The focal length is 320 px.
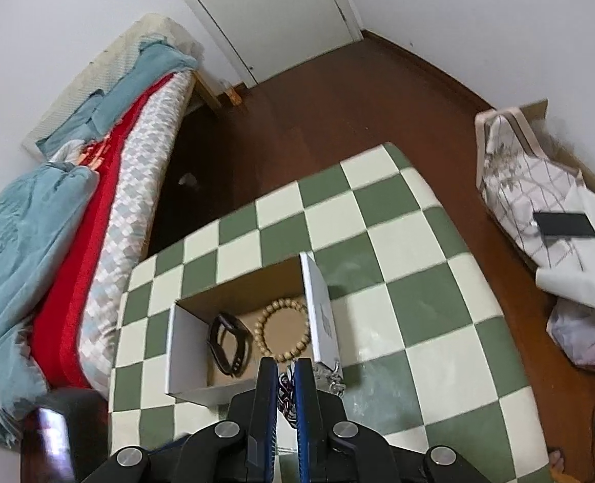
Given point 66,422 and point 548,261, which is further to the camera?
point 548,261

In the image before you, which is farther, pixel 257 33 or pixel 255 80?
pixel 255 80

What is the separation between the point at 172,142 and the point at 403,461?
1.27m

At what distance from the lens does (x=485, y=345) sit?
0.26 metres

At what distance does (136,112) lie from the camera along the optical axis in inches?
52.64

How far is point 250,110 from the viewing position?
6.230 feet

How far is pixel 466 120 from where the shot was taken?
3.583 ft

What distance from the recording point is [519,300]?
647 millimetres

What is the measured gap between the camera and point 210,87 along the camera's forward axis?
2.09 metres

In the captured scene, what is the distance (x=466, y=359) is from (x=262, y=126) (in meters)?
1.65

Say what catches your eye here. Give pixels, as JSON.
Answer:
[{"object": "heavy silver curb-link chain", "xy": [285, 397]}]

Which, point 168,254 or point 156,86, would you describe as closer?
point 168,254

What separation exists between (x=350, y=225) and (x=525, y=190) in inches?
19.39

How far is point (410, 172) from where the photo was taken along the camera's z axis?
1.398 ft

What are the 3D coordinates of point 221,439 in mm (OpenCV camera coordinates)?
(-19, 50, 67)

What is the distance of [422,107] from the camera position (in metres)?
1.24

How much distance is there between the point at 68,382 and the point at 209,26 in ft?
7.14

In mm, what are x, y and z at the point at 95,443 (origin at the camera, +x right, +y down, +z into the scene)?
(-115, 110, 124)
